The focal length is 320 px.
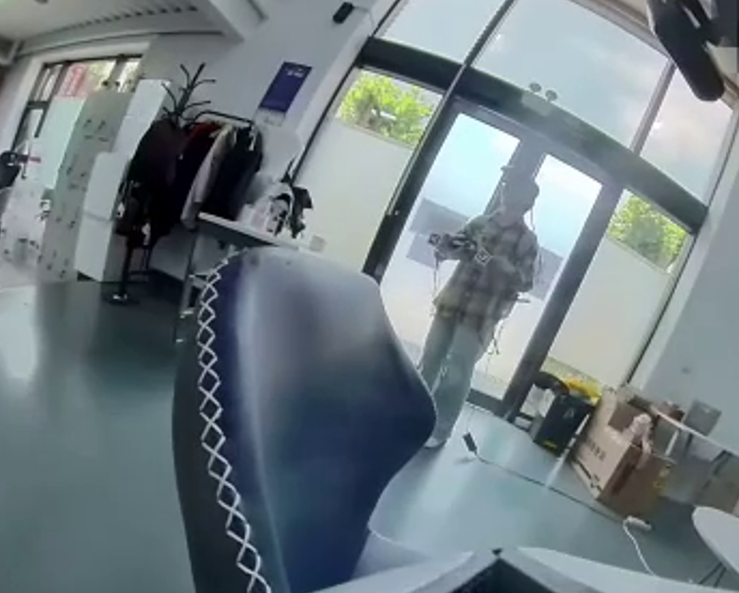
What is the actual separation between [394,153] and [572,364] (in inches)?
98.87

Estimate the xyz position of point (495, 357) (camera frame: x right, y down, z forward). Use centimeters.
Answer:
(109.9, 52.1, 270.4)

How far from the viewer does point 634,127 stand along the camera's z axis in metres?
2.42

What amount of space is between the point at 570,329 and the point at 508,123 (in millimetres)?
1964

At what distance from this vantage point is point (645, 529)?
1206 millimetres

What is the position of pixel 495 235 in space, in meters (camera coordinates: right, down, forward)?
(0.662, -0.361, 1.725)

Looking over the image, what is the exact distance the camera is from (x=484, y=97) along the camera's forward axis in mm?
2734

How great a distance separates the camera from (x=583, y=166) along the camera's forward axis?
2509mm

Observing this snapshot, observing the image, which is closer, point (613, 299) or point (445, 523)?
point (445, 523)

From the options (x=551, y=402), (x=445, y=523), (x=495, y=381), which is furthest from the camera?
(x=495, y=381)

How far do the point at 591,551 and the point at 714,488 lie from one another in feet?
6.52

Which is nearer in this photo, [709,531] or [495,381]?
[709,531]

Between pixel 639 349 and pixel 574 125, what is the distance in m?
2.19

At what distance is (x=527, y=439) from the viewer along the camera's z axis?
228.9 cm

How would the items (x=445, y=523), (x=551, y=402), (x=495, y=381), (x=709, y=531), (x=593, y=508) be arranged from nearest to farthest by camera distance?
(x=709, y=531) < (x=445, y=523) < (x=593, y=508) < (x=551, y=402) < (x=495, y=381)

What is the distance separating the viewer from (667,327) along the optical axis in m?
2.07

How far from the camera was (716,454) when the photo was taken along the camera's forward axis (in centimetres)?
151.0

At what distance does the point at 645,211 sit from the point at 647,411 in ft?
6.26

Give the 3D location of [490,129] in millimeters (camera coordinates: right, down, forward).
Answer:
(969, -1546, 2765)

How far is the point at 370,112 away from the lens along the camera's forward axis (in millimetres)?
3056

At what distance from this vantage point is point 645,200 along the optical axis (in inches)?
91.94

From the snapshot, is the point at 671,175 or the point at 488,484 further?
the point at 671,175

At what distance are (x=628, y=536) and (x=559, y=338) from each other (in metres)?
1.79
